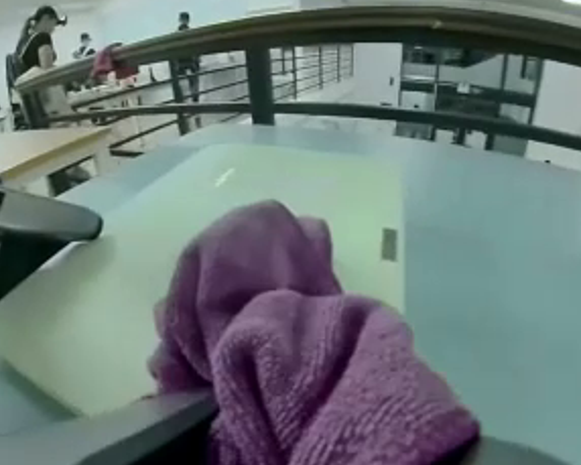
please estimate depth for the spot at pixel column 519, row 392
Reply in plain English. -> Looking through the camera, the spot at pixel column 519, row 392 is about 165mm away.
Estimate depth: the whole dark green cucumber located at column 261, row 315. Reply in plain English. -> I don't see any whole dark green cucumber in this image.
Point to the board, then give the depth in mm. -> column 108, row 293, 159mm
